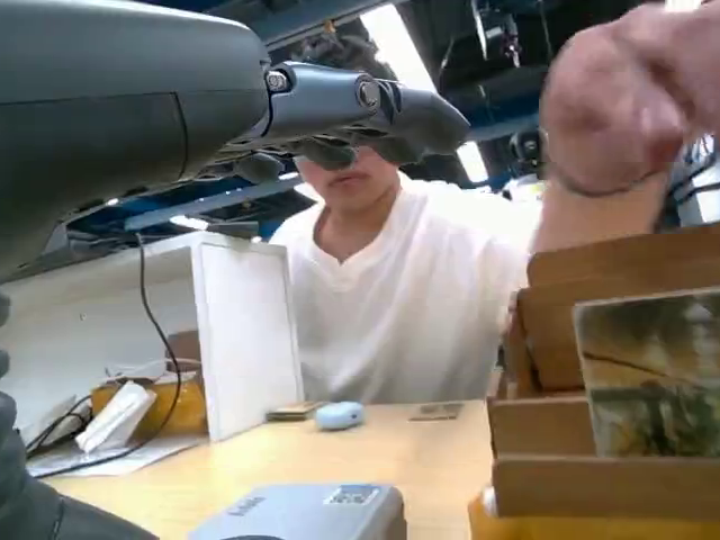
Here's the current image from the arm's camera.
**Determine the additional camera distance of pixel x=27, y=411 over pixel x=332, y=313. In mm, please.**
164mm

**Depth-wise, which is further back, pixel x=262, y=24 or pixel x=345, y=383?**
Pixel x=262, y=24

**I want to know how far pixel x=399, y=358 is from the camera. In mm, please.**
699mm

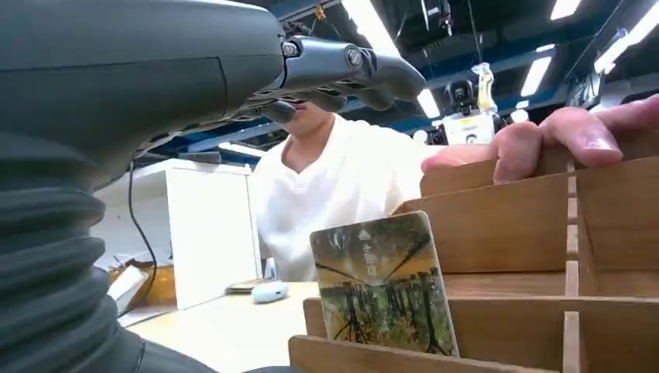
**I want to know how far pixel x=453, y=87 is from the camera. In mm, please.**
2119mm

